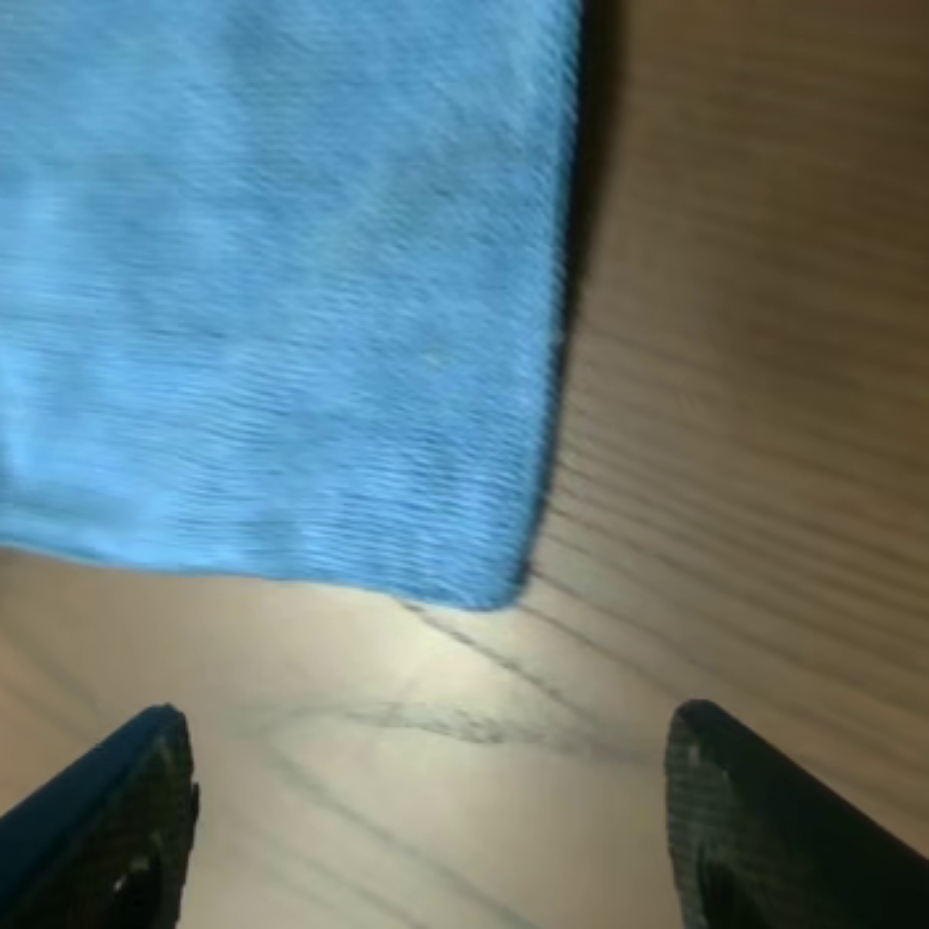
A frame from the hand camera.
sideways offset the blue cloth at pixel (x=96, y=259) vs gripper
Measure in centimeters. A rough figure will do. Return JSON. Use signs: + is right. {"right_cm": -8}
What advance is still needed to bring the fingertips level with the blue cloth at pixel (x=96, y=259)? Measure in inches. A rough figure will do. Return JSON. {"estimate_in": 5}
